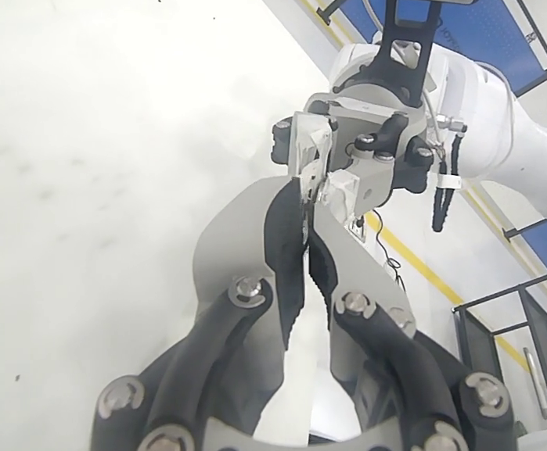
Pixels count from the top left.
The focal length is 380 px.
From where the picture was taken, the surface at (512, 278) is about 11 feet away.
Relative to the camera, the surface at (458, 331) sits at a depth of 7 feet.
The range from the camera to the surface at (444, 325) is 7 feet.
